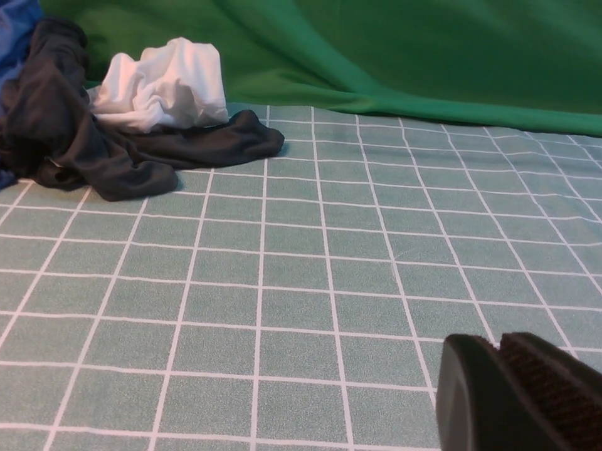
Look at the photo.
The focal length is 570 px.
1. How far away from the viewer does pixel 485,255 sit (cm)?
43.0 centimeters.
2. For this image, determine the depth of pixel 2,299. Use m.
0.337 meters.
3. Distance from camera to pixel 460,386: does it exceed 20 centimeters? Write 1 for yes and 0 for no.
0
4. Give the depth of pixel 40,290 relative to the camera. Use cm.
34.7 centimeters.
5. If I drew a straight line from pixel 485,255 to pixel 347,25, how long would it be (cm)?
31.4 centimeters.
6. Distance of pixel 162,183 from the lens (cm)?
45.5 centimeters.
